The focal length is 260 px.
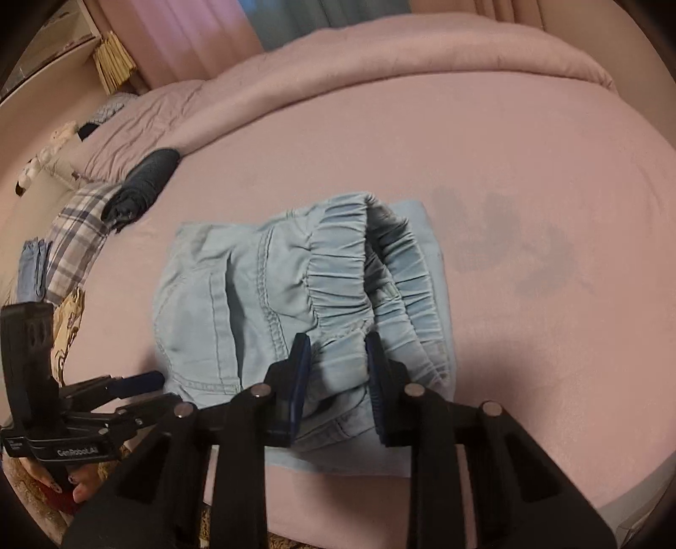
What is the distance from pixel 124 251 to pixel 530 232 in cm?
67.8

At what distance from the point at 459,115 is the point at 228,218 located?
1.080ft

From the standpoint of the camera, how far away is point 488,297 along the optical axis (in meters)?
0.149

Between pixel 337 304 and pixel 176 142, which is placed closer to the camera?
pixel 337 304

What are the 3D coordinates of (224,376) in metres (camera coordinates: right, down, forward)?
(-0.076, 0.067, 0.154)

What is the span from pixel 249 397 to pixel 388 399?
44 millimetres

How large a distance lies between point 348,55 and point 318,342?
1.757 ft

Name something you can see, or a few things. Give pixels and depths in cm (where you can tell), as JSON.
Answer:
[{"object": "gathered waistband", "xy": [359, 270], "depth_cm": 11.9}, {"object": "dark rolled garment", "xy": [144, 186], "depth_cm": 46.3}, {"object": "pants", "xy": [237, 304], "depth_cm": 15.9}, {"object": "plaid cloth", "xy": [80, 237]}]

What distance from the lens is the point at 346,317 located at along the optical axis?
4.86 inches

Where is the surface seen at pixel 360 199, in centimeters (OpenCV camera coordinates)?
(1.1, -3.7, 12.4)

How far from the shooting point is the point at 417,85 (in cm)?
34.0

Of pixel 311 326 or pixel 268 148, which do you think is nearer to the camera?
pixel 311 326

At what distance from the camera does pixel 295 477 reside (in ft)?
0.435

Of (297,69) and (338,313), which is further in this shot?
(297,69)

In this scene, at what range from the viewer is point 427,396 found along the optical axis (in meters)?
0.072

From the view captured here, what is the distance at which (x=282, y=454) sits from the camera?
0.455ft

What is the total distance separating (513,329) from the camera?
0.133 m

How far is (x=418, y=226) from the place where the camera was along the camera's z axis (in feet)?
0.620
